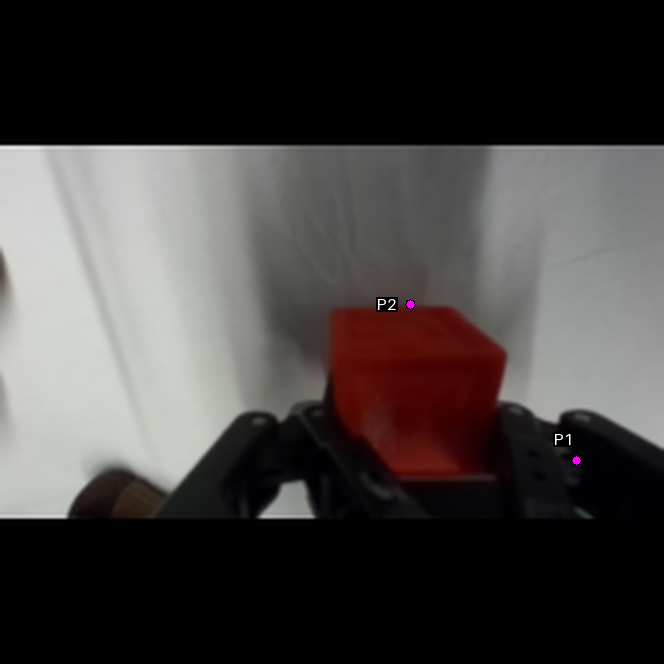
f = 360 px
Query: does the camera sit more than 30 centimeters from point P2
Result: No.
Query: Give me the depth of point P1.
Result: 11.0 centimeters.
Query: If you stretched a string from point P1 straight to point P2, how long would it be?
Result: 8.5 centimeters.
